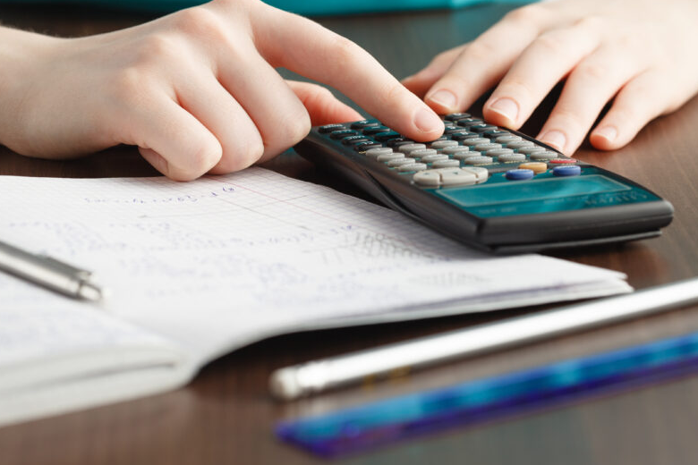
The camera sees the calculator seen at (488, 184) at a depth of 459 mm.
The direct distance between the calculator seen at (488, 184) and the calculator display screen seen at (544, 195) works out to 20 mm.
Given the surface at (399, 123) and the surface at (510, 215), the farther one from the lens is the surface at (399, 123).
In the comparison between the calculator display screen and the surface at (93, 104), the closer to the camera is the calculator display screen.
The range from the camera to the surface at (489, 393) is 357 mm.
